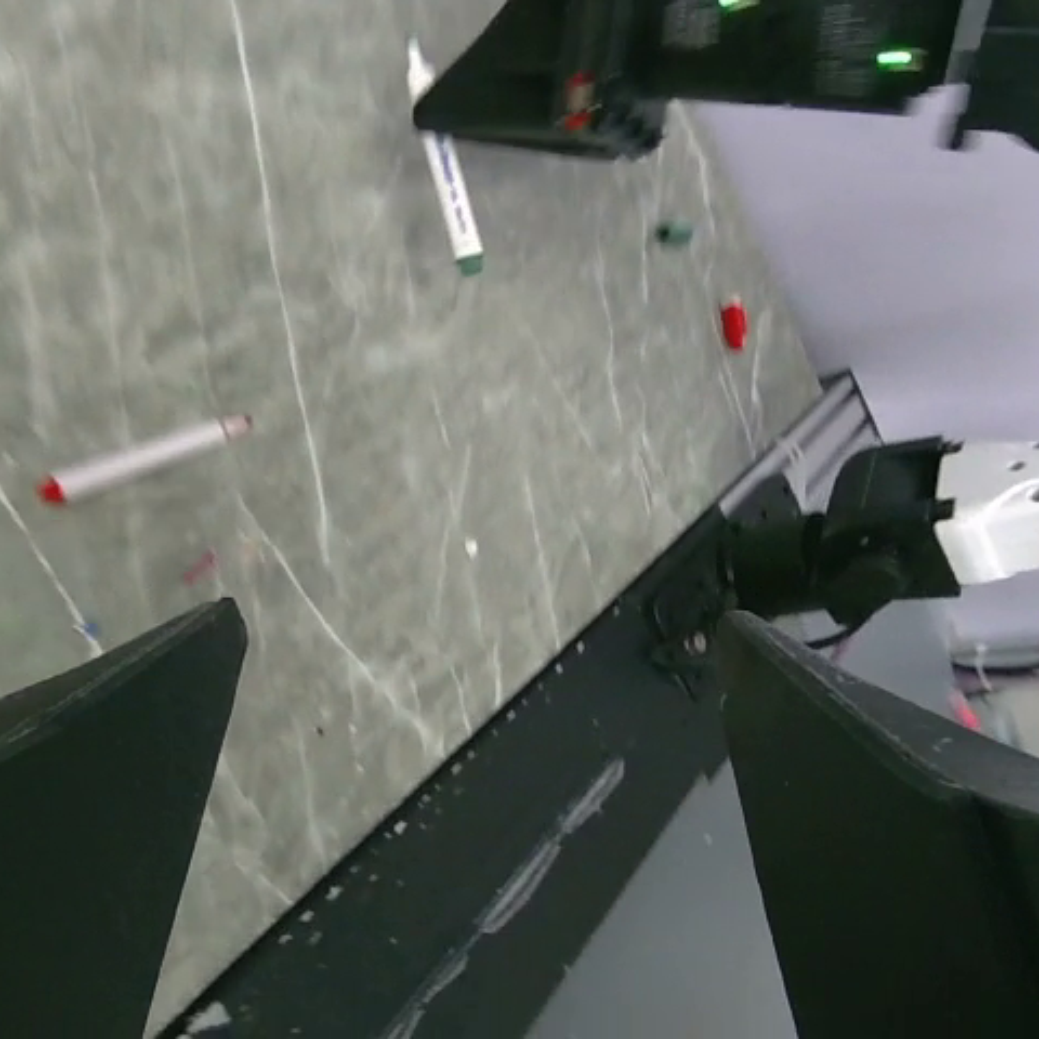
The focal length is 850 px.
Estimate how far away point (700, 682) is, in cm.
50.4
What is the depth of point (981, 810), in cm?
6.6
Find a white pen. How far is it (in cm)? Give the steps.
Location: (68, 485)
Edge pixels: (39, 494), (249, 424)
Apparent size = √((249 - 39)² + (494 - 424)²) = 221 px
Real size ≈ 8.3 cm
Depth = focal length × real size / apparent size = 850 × 8.3 / 221 = 31.9 cm
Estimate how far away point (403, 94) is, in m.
0.45
